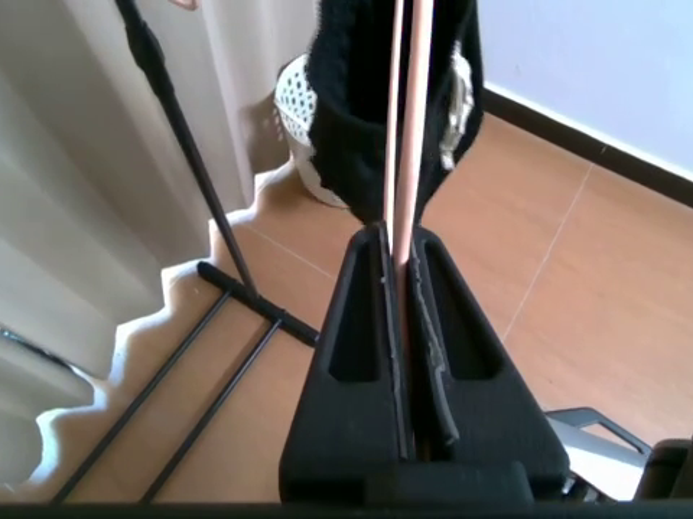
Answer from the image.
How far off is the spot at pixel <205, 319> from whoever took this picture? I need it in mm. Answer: It's about 1283 mm away.
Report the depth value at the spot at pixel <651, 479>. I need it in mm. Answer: 388 mm or so.
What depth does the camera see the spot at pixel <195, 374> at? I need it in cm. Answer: I'd say 122.7 cm.
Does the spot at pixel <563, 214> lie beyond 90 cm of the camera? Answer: yes
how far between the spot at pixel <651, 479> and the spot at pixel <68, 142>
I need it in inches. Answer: 39.4 in or so.
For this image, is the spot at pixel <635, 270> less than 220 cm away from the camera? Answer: yes
